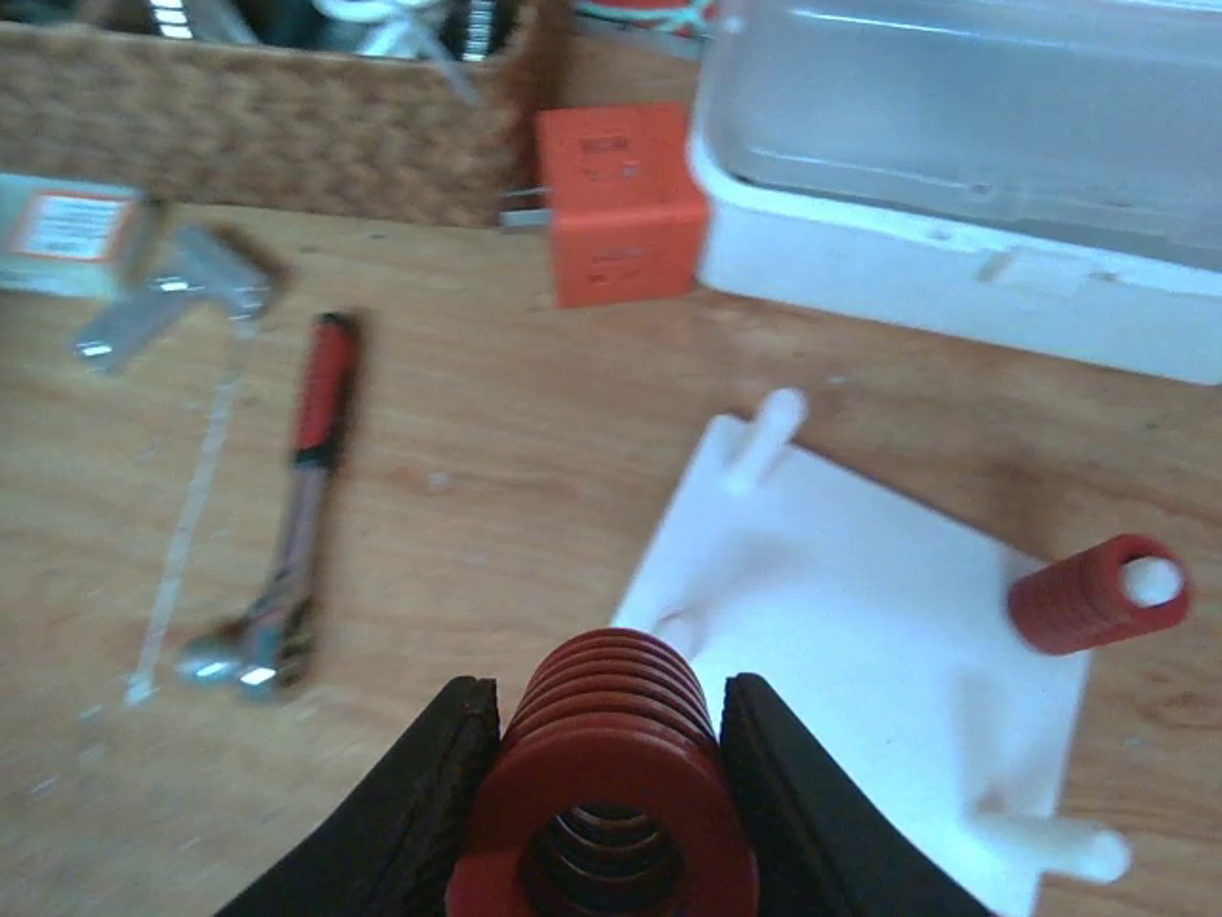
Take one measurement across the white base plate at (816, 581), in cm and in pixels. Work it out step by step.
True size ≈ 16.0 cm
Opposite edges: (650, 550), (1067, 762)
Apparent size = √((1067 − 650)² + (762 − 550)²) = 468 px
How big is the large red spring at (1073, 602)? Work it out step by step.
True size ≈ 5.9 cm
Opposite edges: (1012, 621), (1182, 570)
Apparent size = √((1182 − 1012)² + (621 − 570)²) = 177 px
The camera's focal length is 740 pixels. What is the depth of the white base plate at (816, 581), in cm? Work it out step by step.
Distance = focal length × true size ÷ apparent size = 740 × 16.0 ÷ 468 = 25.3 cm
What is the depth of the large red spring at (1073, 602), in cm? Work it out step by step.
Distance = focal length × true size ÷ apparent size = 740 × 5.9 ÷ 177 = 24.7 cm
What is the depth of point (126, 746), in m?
0.249
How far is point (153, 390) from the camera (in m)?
0.300
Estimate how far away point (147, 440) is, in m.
0.292
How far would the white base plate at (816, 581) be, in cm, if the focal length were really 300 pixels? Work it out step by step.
Distance = focal length × true size ÷ apparent size = 300 × 16.0 ÷ 468 = 10.3 cm
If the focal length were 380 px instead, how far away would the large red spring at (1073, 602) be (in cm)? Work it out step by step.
Distance = focal length × true size ÷ apparent size = 380 × 5.9 ÷ 177 = 12.7 cm
